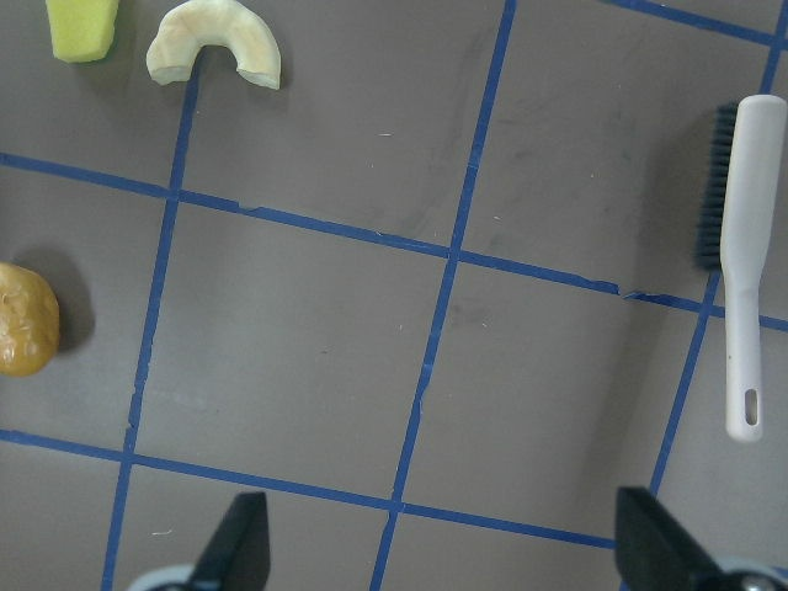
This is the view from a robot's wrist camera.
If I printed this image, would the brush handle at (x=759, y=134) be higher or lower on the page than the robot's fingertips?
Higher.
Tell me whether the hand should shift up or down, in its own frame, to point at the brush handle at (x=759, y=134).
Up.
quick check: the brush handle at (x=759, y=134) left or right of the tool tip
Right.
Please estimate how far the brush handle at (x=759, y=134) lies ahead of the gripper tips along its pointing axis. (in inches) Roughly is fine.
12 in.
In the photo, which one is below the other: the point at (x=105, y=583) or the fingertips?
The point at (x=105, y=583).
